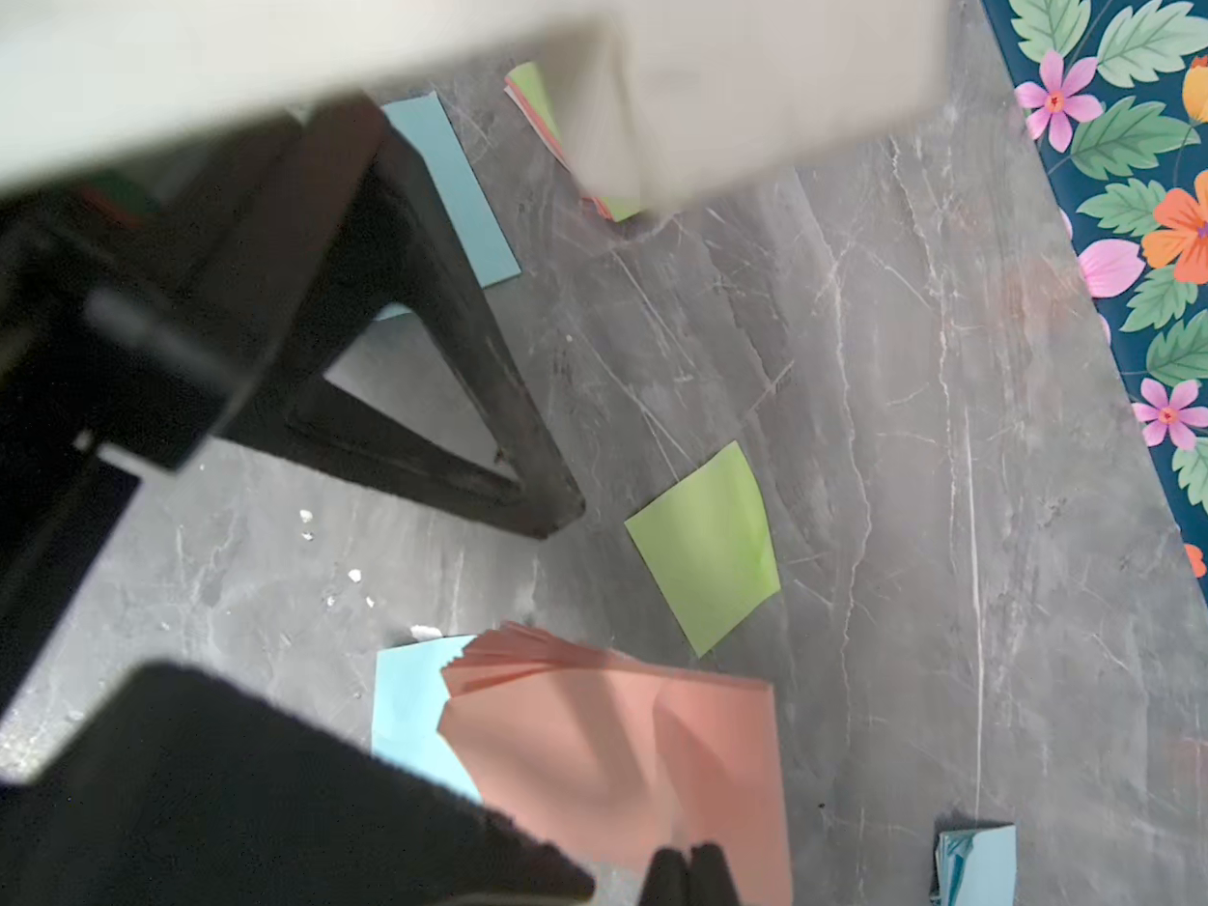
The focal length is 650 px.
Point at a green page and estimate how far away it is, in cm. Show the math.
Pixel: (700, 531)
Endpoints: (680, 482), (751, 610)
Size in pixels = √((751 − 680)² + (610 − 482)²) = 146 px
Actual size ≈ 7.3 cm
Distance = focal length × actual size / size in pixels = 650 × 7.3 / 146 = 32.5 cm
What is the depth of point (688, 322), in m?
0.333
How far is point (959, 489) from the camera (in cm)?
41.9
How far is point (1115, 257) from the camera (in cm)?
49.5
